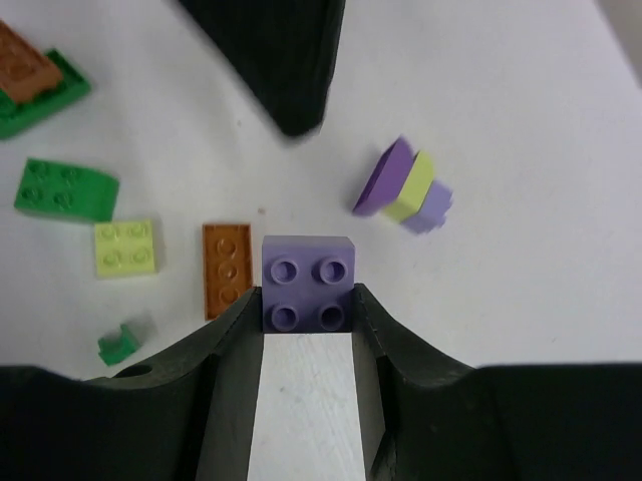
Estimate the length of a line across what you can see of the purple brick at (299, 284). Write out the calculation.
Real span ≈ 3.2 cm
Edge pixels: (263, 284), (353, 284)
Span in pixels = 353 − 263 = 90 px
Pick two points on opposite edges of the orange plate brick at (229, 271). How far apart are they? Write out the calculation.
Real span ≈ 3.0 cm
Edge pixels: (203, 272), (250, 271)
Span in pixels = √((250 − 203)² + (272 − 271)²) = 47 px
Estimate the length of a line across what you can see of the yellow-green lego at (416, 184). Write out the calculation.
Real span ≈ 5.3 cm
Edge pixels: (395, 219), (431, 160)
Span in pixels = √((431 − 395)² + (219 − 160)²) = 69 px
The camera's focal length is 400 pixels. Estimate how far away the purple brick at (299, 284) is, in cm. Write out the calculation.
Depth = focal length × real span / span in pixels = 400 × 3.2 / 90 = 14.2 cm
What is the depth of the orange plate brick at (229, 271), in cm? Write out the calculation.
Depth = focal length × real span / span in pixels = 400 × 3.0 / 47 = 25.5 cm
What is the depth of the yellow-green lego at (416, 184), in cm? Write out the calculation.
Depth = focal length × real span / span in pixels = 400 × 5.3 / 69 = 30.7 cm
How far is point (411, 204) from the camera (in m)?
0.290
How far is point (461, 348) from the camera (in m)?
0.310
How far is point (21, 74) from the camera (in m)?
0.240
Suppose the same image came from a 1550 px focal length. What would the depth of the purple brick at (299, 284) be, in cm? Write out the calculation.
Depth = focal length × real span / span in pixels = 1550 × 3.2 / 90 = 55.1 cm
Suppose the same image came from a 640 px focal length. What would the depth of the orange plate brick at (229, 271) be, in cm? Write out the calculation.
Depth = focal length × real span / span in pixels = 640 × 3.0 / 47 = 40.9 cm
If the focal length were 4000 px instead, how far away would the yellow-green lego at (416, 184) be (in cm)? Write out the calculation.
Depth = focal length × real span / span in pixels = 4000 × 5.3 / 69 = 307.2 cm
